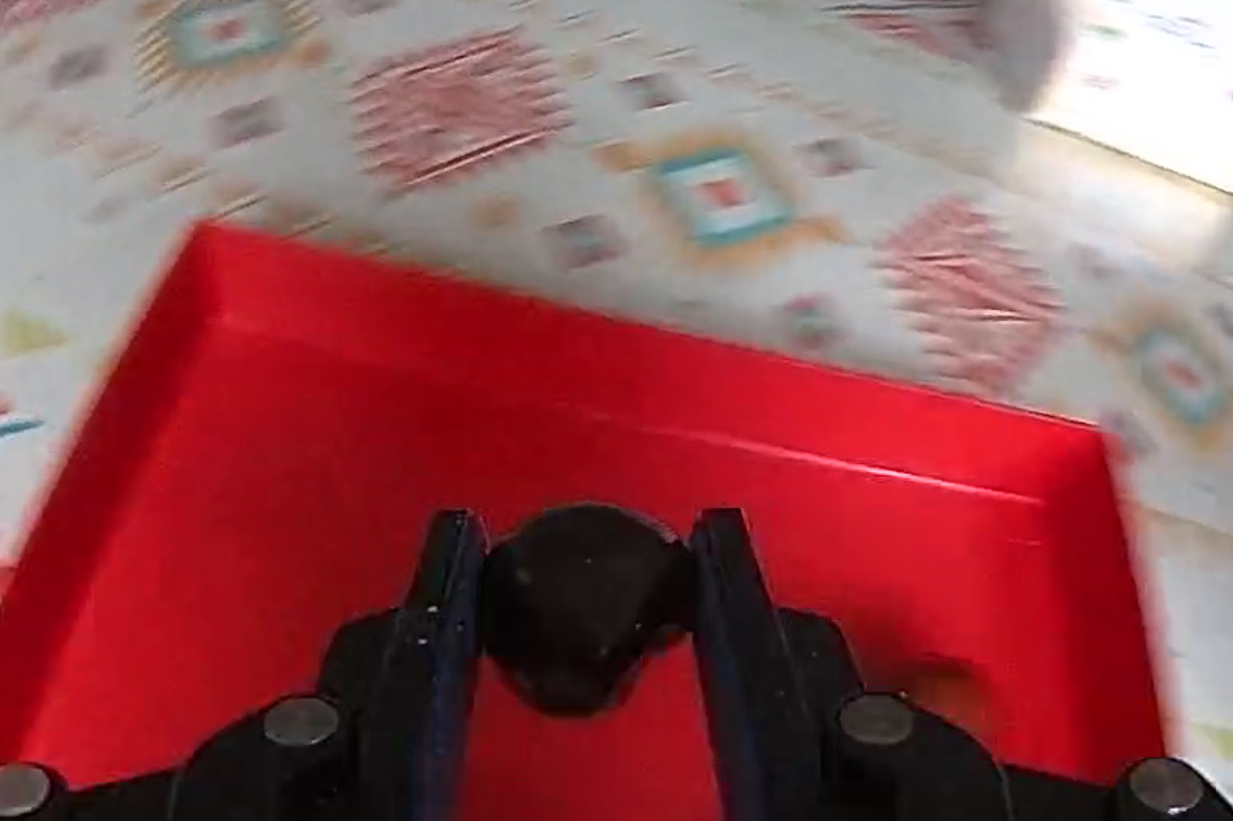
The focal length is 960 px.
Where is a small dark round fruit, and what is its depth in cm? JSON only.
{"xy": [586, 602], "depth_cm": 11.3}
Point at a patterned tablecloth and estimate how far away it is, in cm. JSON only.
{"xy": [282, 111], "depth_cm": 29.9}
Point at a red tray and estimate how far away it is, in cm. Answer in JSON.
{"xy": [438, 422], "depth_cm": 22.5}
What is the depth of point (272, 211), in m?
0.267
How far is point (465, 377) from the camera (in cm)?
23.3
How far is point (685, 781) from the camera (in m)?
0.176
